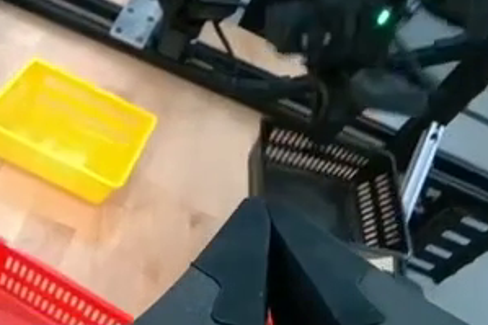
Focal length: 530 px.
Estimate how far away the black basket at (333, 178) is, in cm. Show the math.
Physical size ≈ 21.8 cm
Edge pixels: (250, 154), (401, 211)
Size in the image = √((401 - 250)² + (211 - 154)²) = 161 px
Depth = focal length · physical size / size in the image = 530 · 21.8 / 161 = 71.8 cm
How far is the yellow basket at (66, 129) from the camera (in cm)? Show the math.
Physical size ≈ 11.4 cm
Edge pixels: (39, 175), (86, 81)
Size in the image = √((86 - 39)² + (175 - 81)²) = 105 px
Depth = focal length · physical size / size in the image = 530 · 11.4 / 105 = 57.5 cm
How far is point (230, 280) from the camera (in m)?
0.069
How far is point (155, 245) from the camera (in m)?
0.546
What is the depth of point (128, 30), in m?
0.711
